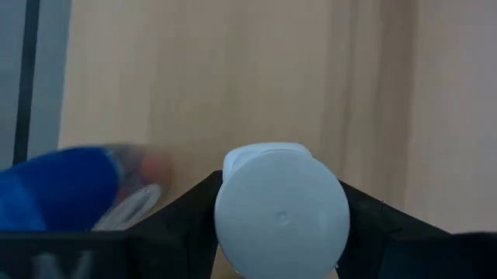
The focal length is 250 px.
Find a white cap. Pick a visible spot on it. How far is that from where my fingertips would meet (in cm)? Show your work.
Where the fingertips would meet: at (273, 185), depth ≈ 11.0 cm
White cap: at (282, 218), depth ≈ 7.0 cm
Ahead = object depth − fingertip depth = 7.0 − 11.0 = -4.0 cm
Right of the fingertips ≈ -0.1 cm
Down from the fingertips ≈ 0.2 cm
Total distance = √(ahead² + right² + down²) = √((-4.0)² + (-0.1)² + 0.2²) = 4.0 cm
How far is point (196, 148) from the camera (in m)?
0.175
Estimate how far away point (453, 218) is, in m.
0.195
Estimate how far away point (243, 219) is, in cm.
7.1
